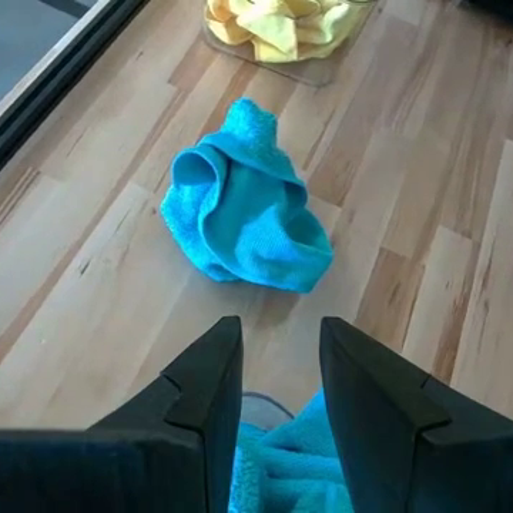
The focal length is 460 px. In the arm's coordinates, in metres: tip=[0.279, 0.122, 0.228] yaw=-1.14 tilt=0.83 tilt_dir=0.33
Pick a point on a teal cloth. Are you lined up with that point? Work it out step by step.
Teal cloth: at (248, 234)
Going straight down, the gripper lands at: (220, 446)
Gap right in the image ~ 0.013 m
Gap up in the image ~ 0.137 m
Image right, in the arm's axes = (cos(yaw), sin(yaw)) = (cos(-1.14), sin(-1.14)) = (0.418, -0.909)
Image up, in the arm's axes = (-sin(yaw), cos(yaw)) = (0.909, 0.418)
Move = gap right * image right + gap up * image up = 0.013 * (0.418, -0.909) + 0.137 * (0.909, 0.418) = (0.130, 0.045) m
New position = tip + move = (0.279, 0.122) + (0.130, 0.045) = (0.409, 0.167) m
Distance to move = sqrt(0.130**2 + 0.045**2) = 0.138 m
Lined up (within 0.02 m)? 0.138 >= 0.02, so no
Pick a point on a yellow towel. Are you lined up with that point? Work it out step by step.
Yellow towel: at (295, 29)
Going straight down, the gripper lands at: (220, 446)
Gap right in the image ~ 0.058 m
Gap up in the image ~ 0.363 m
Image right, in the arm's axes = (cos(yaw), sin(yaw)) = (cos(-1.14), sin(-1.14)) = (0.418, -0.909)
Image up, in the arm's axes = (-sin(yaw), cos(yaw)) = (0.909, 0.418)
Move = gap right * image right + gap up * image up = 0.058 * (0.418, -0.909) + 0.363 * (0.909, 0.418) = (0.354, 0.099) m
New position = tip + move = (0.279, 0.122) + (0.354, 0.099) = (0.633, 0.221) m
Distance to move = sqrt(0.354**2 + 0.099**2) = 0.368 m
Lined up (within 0.02 m)? 0.368 >= 0.02, so no
